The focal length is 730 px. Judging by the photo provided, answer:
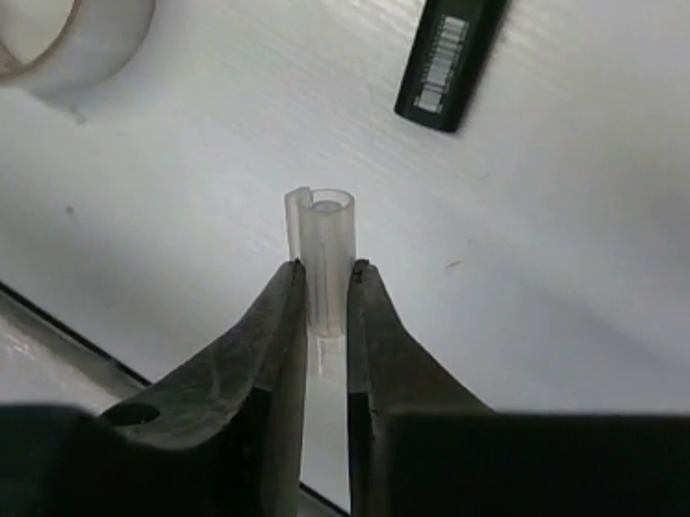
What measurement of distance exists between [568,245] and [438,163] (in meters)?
0.05

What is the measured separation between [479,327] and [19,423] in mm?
245

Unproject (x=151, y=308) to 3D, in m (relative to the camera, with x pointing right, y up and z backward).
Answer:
(-0.080, -0.020, -0.304)

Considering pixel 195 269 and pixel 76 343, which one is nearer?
pixel 195 269

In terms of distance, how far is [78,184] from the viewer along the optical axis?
0.30m

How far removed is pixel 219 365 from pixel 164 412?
1.6 cm

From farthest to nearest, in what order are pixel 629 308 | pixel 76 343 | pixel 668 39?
pixel 76 343, pixel 629 308, pixel 668 39

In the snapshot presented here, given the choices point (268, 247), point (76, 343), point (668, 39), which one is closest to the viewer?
point (668, 39)

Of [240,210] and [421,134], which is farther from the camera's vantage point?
[240,210]

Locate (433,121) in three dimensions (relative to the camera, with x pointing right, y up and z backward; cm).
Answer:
(3.1, 4.8, -25.0)

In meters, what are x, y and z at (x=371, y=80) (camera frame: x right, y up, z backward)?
(0.010, 0.065, -0.263)

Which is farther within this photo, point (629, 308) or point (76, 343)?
point (76, 343)

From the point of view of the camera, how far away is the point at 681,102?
238mm

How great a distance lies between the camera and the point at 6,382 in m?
0.32

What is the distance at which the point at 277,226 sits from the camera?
28.3 centimetres

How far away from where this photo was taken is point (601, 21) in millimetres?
239

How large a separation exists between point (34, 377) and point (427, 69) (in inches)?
8.33

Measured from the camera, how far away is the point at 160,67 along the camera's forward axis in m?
0.28

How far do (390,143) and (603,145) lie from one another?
0.07 metres

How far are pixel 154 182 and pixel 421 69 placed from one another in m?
0.12

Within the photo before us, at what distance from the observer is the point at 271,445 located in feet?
0.22

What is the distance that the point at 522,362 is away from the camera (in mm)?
269

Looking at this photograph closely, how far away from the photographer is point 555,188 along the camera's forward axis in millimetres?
254
